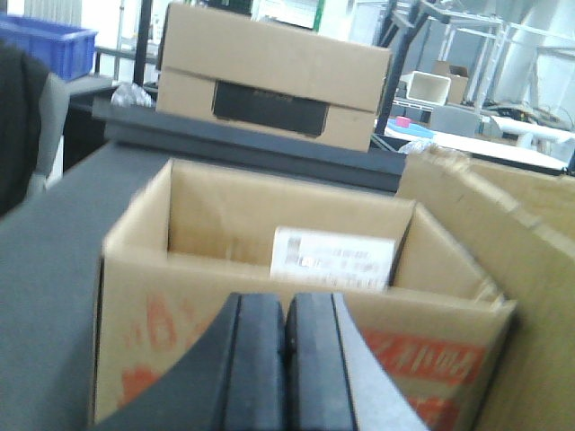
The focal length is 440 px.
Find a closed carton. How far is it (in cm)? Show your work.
Position in the image: (269, 81)
Opposite edges: (161, 55), (379, 99)
Apparent size = √((379 - 161)² + (99 - 55)²) = 222 px
True size ≈ 48.1 cm
Distance from the camera = focal length × true size / apparent size = 440 × 48.1 / 222 = 95.3 cm
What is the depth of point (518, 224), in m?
0.251
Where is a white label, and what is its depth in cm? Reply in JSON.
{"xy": [332, 259], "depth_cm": 34.4}
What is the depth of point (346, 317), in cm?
9.4
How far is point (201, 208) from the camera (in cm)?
35.8
